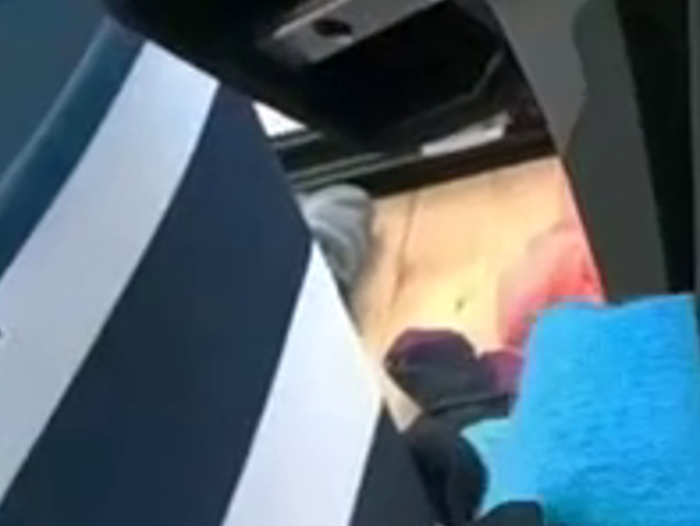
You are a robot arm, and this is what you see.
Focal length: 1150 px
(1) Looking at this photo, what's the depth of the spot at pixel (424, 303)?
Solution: Looks like 23.6 inches.
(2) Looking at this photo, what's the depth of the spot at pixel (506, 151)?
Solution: Looks like 26.2 inches.
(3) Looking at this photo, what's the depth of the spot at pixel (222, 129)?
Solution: Looks like 12.8 inches.
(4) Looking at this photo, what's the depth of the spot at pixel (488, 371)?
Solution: Looks like 19.1 inches.
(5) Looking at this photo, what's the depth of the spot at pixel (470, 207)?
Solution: Looks like 25.7 inches.
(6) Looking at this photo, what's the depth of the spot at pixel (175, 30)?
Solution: Looks like 7.3 inches.
